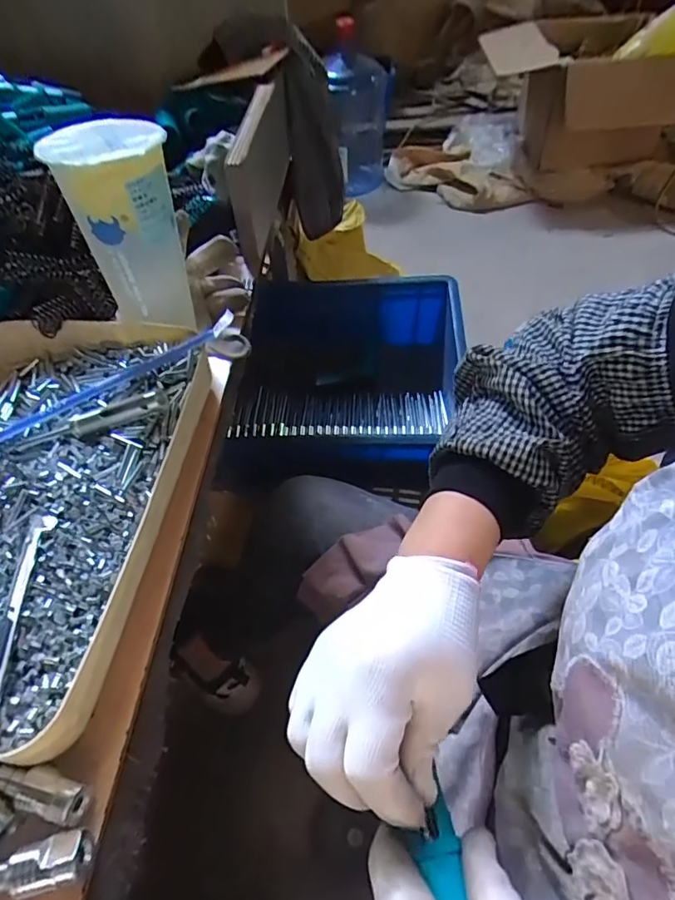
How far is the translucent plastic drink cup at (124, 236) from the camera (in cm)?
39.6
